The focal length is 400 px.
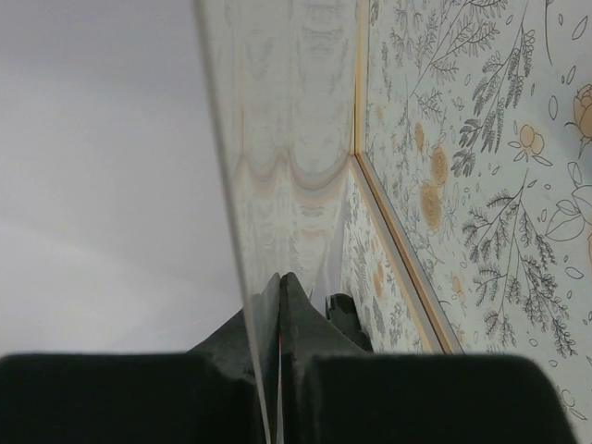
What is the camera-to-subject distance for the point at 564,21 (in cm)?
15.6

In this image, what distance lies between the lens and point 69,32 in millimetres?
398

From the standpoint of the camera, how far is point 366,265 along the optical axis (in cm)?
61.4

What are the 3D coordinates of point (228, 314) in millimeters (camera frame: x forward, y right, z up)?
(997, -169, -231)

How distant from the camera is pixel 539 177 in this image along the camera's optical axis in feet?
0.607

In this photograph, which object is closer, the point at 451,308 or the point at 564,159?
the point at 564,159

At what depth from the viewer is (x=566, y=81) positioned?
0.160m

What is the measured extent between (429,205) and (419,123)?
6.6 centimetres

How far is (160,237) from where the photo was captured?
692 mm

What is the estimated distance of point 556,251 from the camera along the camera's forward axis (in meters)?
0.182

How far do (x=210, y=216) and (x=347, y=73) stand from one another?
1.072 ft

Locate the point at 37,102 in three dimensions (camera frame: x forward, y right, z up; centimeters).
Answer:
(45.1, -29.8, 13.8)

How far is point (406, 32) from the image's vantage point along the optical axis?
0.310 metres

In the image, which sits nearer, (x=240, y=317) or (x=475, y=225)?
(x=240, y=317)

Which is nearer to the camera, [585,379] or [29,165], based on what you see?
[585,379]

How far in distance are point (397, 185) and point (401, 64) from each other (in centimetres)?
11.5

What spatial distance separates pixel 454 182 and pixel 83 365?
10.78 inches

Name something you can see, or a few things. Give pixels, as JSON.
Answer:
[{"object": "pane", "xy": [288, 140]}]
